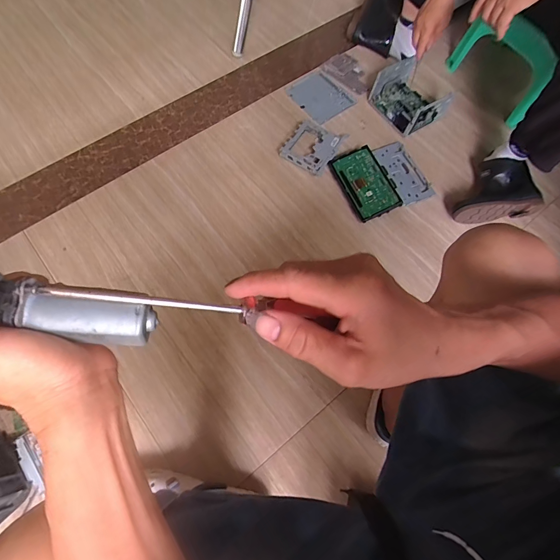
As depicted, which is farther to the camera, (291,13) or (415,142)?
(291,13)

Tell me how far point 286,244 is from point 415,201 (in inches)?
13.94

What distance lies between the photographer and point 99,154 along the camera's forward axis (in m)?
0.925

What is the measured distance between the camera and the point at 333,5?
3.933ft

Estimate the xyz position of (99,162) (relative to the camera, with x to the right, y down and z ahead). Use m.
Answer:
(-0.491, -0.320, 0.919)

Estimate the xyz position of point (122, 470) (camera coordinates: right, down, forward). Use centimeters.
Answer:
(-10.0, 12.1, 21.4)

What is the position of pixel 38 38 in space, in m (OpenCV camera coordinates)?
(-0.760, -0.761, 1.060)

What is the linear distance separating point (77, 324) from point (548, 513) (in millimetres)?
467

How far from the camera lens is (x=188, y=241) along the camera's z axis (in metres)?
0.853

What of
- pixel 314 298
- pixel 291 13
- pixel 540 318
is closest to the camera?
pixel 314 298

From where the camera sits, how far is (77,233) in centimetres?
84.4

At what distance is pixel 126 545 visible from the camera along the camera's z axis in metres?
0.204

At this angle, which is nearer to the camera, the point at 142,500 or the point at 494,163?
the point at 142,500

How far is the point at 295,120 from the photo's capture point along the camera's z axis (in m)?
0.968

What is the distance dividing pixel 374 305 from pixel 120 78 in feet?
3.816

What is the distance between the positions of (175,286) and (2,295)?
2.094 ft

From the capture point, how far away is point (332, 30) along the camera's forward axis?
1.054m

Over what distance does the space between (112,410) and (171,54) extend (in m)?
1.188

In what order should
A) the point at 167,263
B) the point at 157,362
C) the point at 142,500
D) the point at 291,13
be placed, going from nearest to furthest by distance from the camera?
the point at 142,500
the point at 157,362
the point at 167,263
the point at 291,13

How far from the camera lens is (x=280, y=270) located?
0.672ft

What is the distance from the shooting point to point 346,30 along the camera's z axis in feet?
3.408

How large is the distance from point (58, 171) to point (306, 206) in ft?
2.203

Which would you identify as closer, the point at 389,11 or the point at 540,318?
the point at 540,318
